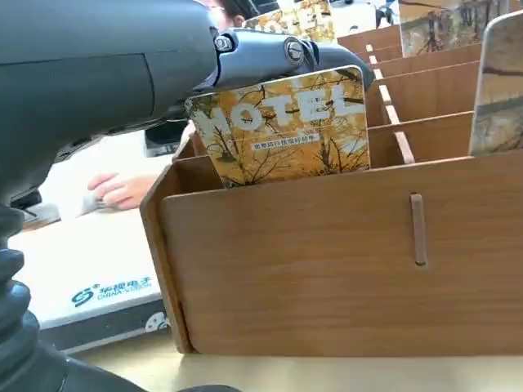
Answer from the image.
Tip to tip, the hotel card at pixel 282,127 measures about 5.7 cm.
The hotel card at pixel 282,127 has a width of 3.5 cm.
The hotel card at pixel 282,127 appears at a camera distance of 11.6 cm.
